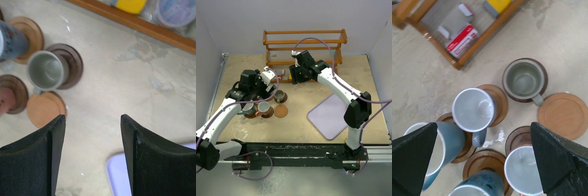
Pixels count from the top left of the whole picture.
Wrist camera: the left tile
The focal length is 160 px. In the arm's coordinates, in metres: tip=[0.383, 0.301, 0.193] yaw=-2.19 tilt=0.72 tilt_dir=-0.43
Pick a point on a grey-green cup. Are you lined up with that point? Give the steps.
Grey-green cup: pixel (45, 70)
Going straight down, the gripper lands at: (108, 91)
Error right in the picture: about -0.128 m
Error up in the picture: about 0.043 m
Picture right, in the arm's axes = (cos(yaw), sin(yaw)) = (cos(-2.19), sin(-2.19)) = (-0.580, -0.814)
Picture up, in the arm's axes = (-sin(yaw), cos(yaw)) = (0.814, -0.580)
Move = error right * picture right + error up * picture up = -0.128 * (-0.580, -0.814) + 0.043 * (0.814, -0.580) = (0.109, 0.079) m
Goal = tip + move = (0.383, 0.301) + (0.109, 0.079) = (0.492, 0.380) m
Distance to move = sqrt(0.109^2 + 0.079^2) = 0.135 m
Lined up (within 0.02 m)? 0.135 >= 0.02, so no
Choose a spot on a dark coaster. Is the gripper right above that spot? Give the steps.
Dark coaster: pixel (71, 59)
Going straight down, the gripper lands at: (108, 91)
Error right in the picture: about -0.072 m
Error up in the picture: about 0.063 m
Picture right, in the arm's axes = (cos(yaw), sin(yaw)) = (cos(-2.19), sin(-2.19)) = (-0.580, -0.814)
Picture up, in the arm's axes = (-sin(yaw), cos(yaw)) = (0.814, -0.580)
Move = error right * picture right + error up * picture up = -0.072 * (-0.580, -0.814) + 0.063 * (0.814, -0.580) = (0.093, 0.022) m
Goal = tip + move = (0.383, 0.301) + (0.093, 0.022) = (0.476, 0.323) m
Distance to move = sqrt(0.093^2 + 0.022^2) = 0.096 m
Lined up (within 0.02 m)? 0.096 >= 0.02, so no
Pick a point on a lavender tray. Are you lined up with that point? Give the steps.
Lavender tray: pixel (117, 179)
Going straight down, the gripper lands at: (108, 91)
Error right in the picture: about 0.023 m
Error up in the picture: about -0.202 m
Picture right, in the arm's axes = (cos(yaw), sin(yaw)) = (cos(-2.19), sin(-2.19)) = (-0.580, -0.814)
Picture up, in the arm's axes = (-sin(yaw), cos(yaw)) = (0.814, -0.580)
Move = error right * picture right + error up * picture up = 0.023 * (-0.580, -0.814) + (-0.202) * (0.814, -0.580) = (-0.178, 0.098) m
Goal = tip + move = (0.383, 0.301) + (-0.178, 0.098) = (0.205, 0.399) m
Distance to move = sqrt((-0.178)^2 + 0.098^2) = 0.203 m
Lined up (within 0.02 m)? 0.203 >= 0.02, so no
